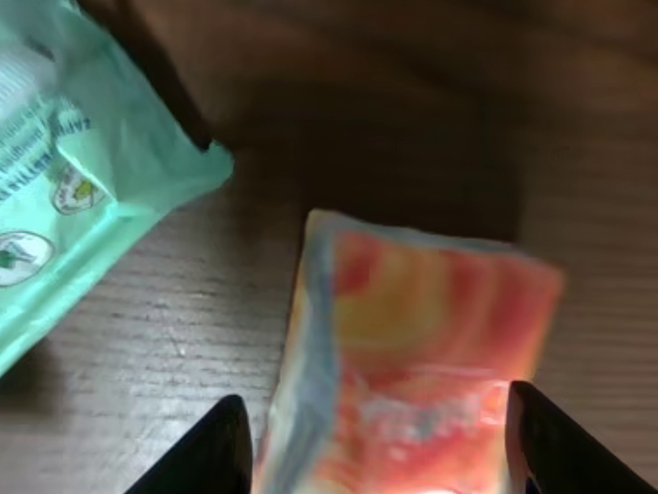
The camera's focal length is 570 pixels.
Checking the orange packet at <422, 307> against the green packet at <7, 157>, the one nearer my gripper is the orange packet.
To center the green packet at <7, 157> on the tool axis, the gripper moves 5.8 cm to the left and 4.5 cm up.
